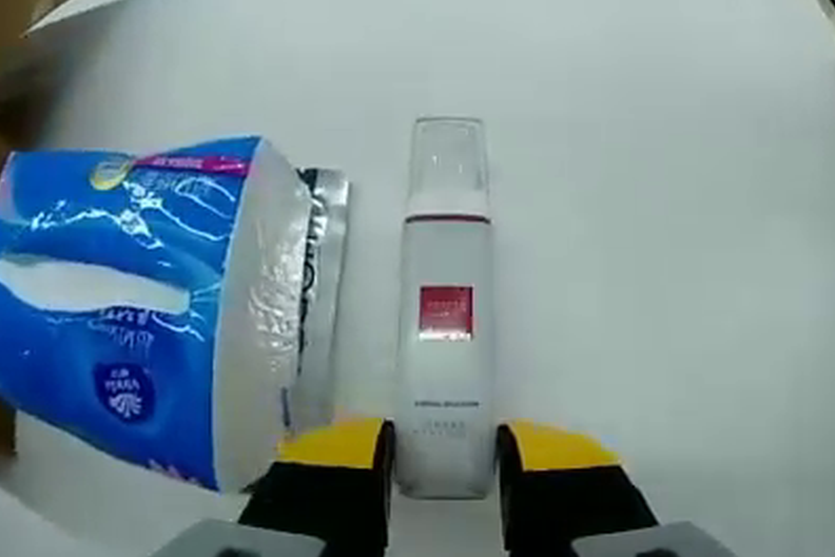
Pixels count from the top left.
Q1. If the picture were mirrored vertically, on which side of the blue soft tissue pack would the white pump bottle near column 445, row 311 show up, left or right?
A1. right

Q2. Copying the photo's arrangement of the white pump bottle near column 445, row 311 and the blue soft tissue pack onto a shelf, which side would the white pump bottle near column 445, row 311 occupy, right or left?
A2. right

